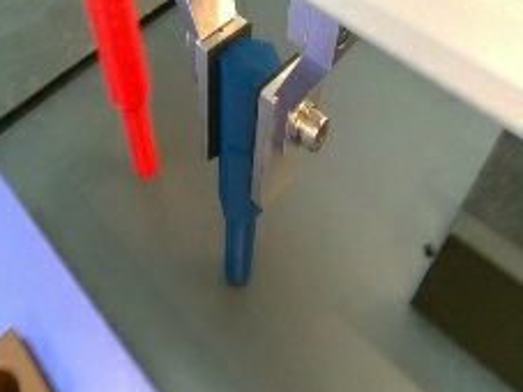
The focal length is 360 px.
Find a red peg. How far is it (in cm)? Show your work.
Position in the image: (123, 65)
Opposite edges: (102, 68), (145, 60)
Apparent size = sqrt((145 - 102)^2 + (68 - 60)^2) = 44 px
Real size: about 2.3 cm
Distance from the camera = focal length * real size / apparent size = 360 * 2.3 / 44 = 18.8 cm
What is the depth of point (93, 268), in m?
0.209
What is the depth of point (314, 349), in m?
0.180
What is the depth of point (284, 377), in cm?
17.5
